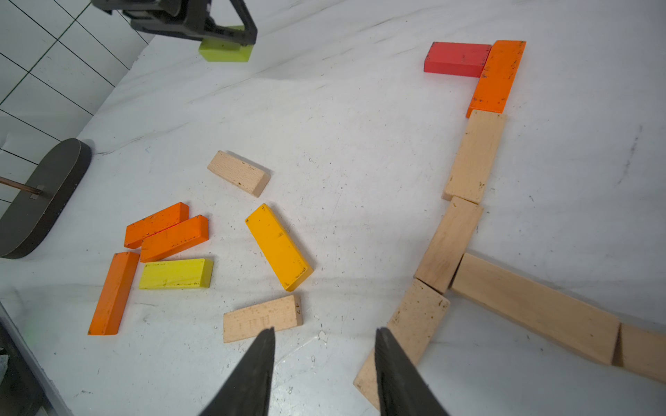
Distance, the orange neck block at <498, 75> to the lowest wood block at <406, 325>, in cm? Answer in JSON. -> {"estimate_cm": 24.3}
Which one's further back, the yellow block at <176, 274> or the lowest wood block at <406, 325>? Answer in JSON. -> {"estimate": "yellow block"}
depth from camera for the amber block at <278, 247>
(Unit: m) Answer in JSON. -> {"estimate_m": 0.234}
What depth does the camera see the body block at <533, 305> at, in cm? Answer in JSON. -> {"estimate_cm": 16.0}
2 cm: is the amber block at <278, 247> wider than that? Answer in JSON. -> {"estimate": true}
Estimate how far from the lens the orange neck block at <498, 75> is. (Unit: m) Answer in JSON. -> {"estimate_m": 0.235}
